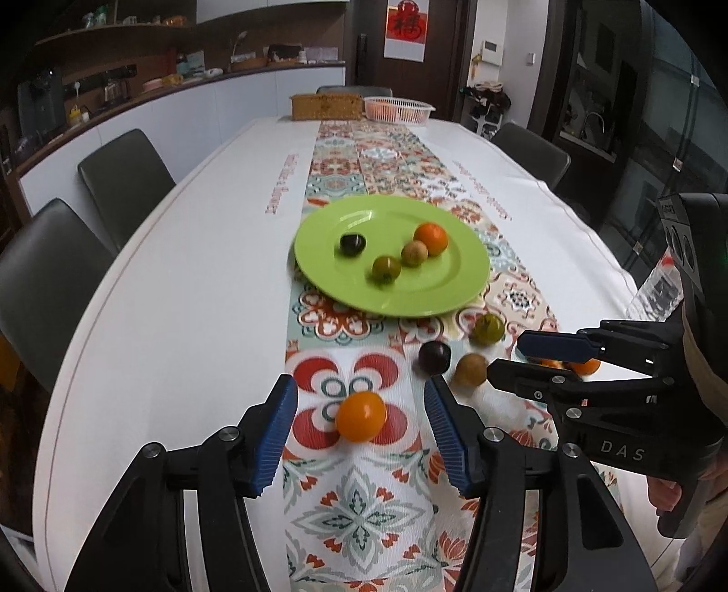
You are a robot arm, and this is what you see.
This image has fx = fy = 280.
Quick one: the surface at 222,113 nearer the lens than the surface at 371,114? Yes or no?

No.

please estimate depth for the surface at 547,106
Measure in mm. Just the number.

1174

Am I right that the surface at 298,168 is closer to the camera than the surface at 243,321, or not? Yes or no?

No.

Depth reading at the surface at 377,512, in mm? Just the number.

148

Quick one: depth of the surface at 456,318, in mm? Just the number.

258

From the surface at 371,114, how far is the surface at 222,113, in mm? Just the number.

1285

